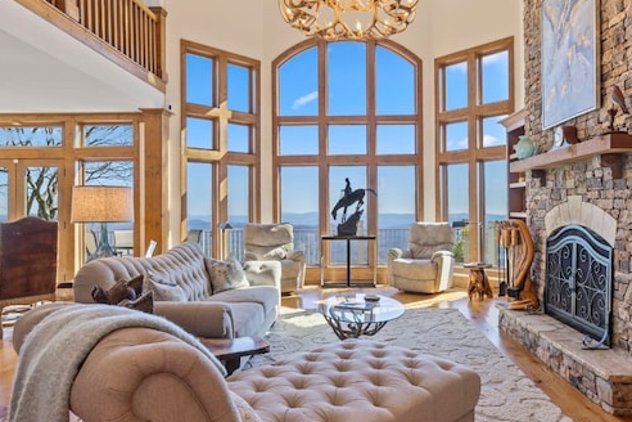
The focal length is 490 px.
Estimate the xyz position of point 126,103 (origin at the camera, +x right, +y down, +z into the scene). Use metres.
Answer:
(-2.43, -1.38, 6.40)

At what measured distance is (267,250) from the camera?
7193 millimetres

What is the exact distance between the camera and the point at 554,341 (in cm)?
350

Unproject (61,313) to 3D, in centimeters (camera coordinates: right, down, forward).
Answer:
(-83, 33, 164)

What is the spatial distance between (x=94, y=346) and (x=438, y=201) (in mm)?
7065

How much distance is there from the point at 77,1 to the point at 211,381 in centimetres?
455

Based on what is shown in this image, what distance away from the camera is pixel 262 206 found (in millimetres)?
8163

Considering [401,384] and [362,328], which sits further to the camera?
[362,328]

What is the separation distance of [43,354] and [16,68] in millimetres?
4362

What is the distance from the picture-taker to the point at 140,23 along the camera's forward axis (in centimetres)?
613

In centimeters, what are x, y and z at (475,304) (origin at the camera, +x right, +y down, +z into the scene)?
(205, 119, 614)

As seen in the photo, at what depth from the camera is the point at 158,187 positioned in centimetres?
660

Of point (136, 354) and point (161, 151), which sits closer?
point (136, 354)

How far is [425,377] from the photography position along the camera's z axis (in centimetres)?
226

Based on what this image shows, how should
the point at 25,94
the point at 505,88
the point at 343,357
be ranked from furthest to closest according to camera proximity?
the point at 505,88
the point at 25,94
the point at 343,357

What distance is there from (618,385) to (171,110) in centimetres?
616

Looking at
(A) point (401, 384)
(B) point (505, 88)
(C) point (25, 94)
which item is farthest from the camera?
(B) point (505, 88)

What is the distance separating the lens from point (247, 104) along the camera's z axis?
26.7 ft

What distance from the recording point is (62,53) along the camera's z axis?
4.36 meters

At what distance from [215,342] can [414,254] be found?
4.84m

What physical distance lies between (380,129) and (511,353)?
491cm

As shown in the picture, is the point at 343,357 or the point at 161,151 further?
the point at 161,151

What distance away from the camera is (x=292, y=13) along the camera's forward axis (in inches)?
182
